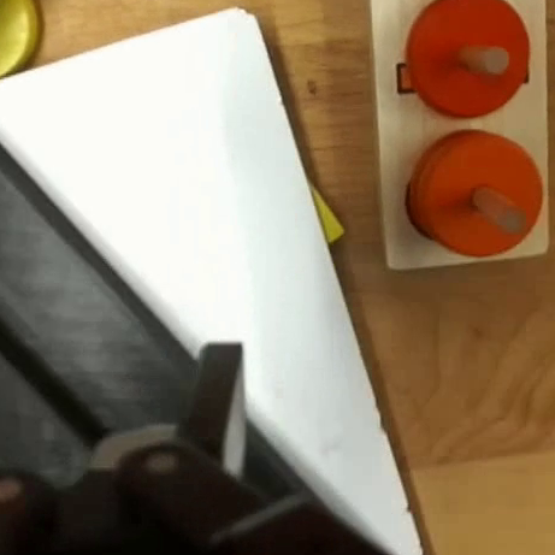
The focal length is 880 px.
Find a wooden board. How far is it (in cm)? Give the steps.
Position in the image: (397, 1)
Edge pixels: (372, 45), (546, 42)
Apparent size = √((546 − 372)² + (45 − 42)²) = 174 px
Actual size ≈ 5.4 cm
Depth = focal length × actual size / apparent size = 880 × 5.4 / 174 = 27.3 cm
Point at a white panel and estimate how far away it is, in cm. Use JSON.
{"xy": [218, 183], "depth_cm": 26.1}
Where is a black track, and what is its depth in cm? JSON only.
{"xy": [12, 265], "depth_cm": 24.8}
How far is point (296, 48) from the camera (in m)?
0.27
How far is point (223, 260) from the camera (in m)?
0.27
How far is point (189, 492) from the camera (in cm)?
10.9
